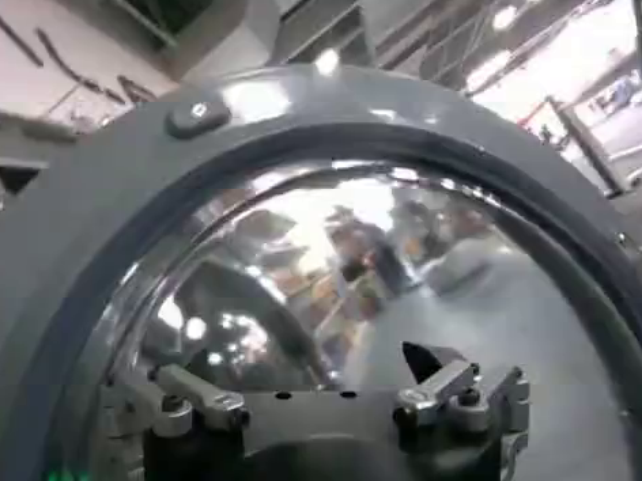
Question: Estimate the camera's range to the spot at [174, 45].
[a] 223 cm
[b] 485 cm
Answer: b

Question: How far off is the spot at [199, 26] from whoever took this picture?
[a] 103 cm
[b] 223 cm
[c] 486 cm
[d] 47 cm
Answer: c

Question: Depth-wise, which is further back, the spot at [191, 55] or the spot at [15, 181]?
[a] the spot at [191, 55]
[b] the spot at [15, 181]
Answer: a

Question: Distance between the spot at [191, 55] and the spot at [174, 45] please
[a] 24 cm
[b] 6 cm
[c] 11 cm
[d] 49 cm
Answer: a

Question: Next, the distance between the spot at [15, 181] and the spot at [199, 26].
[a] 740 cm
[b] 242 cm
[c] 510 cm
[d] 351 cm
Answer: c

